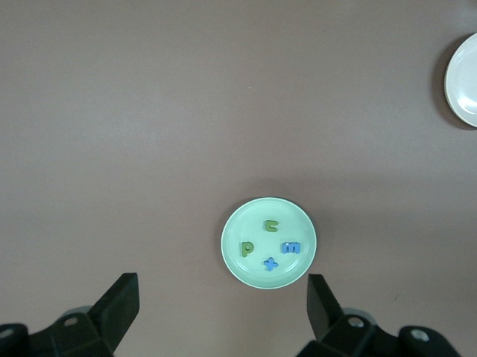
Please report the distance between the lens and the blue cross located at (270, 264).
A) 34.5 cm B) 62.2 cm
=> B) 62.2 cm
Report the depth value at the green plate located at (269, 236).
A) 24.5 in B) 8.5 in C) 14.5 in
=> A) 24.5 in
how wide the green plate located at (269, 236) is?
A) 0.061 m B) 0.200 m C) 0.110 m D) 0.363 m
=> B) 0.200 m
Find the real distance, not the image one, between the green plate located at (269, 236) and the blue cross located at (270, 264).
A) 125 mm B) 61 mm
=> B) 61 mm
